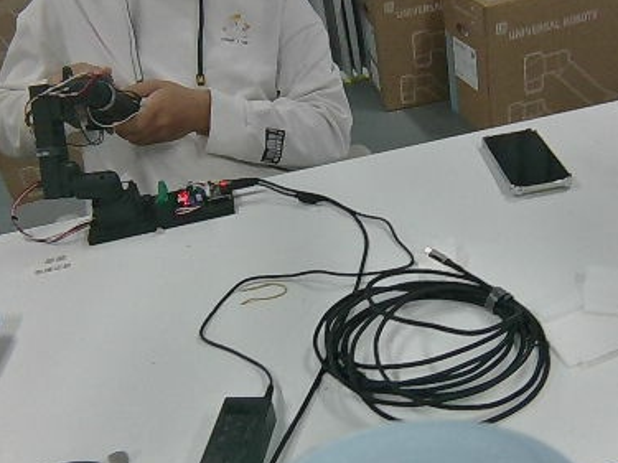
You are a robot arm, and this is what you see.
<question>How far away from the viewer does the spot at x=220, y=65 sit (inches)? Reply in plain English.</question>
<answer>I'd say 51.6 inches.</answer>
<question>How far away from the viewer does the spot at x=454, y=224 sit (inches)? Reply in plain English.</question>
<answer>I'd say 36.4 inches.</answer>
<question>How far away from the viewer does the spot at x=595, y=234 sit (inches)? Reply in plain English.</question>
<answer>I'd say 33.7 inches.</answer>
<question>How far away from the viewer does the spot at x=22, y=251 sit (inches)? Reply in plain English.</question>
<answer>I'd say 41.8 inches.</answer>
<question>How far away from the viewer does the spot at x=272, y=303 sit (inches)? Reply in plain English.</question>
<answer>I'd say 33.8 inches.</answer>
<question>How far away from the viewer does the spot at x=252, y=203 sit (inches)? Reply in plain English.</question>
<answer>I'd say 41.9 inches.</answer>
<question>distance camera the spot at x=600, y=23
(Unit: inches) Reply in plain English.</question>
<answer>Roughly 99.7 inches from the viewpoint.</answer>
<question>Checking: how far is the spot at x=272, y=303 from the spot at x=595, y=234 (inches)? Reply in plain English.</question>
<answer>About 14.8 inches, straight-line.</answer>
